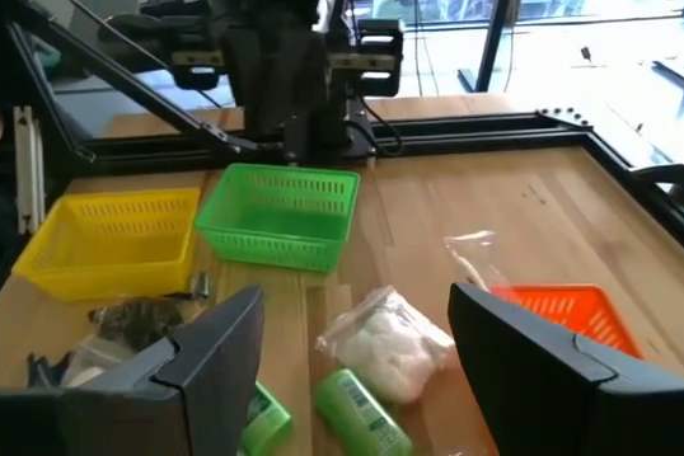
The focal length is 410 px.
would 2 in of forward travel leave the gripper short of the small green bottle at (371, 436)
Yes.
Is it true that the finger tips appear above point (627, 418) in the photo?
Yes.
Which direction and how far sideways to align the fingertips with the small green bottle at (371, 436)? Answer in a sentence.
The horizontal offset in the image from the tool tip to the small green bottle at (371, 436) is 0.021 m right.
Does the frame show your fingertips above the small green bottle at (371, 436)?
Yes.
